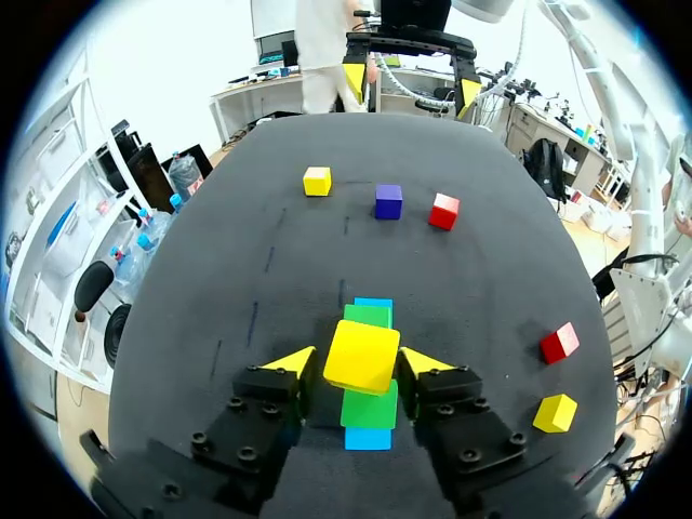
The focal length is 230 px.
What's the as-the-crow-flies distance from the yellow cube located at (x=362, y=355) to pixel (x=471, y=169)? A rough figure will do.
Looks like 16 in.

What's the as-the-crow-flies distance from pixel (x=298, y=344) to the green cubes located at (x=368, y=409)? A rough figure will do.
Looks like 4 in.

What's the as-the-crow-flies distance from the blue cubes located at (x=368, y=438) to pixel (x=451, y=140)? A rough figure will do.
Looks like 22 in.

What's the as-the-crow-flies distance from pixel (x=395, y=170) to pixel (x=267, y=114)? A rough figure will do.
Looks like 124 in.

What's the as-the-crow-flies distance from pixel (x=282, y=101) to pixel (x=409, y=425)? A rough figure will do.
Looks like 131 in.

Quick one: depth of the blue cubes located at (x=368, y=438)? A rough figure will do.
Approximately 5 in.

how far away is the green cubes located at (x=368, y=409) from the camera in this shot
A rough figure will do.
Roughly 4 in.

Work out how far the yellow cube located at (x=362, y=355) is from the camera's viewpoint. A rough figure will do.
Around 4 in.

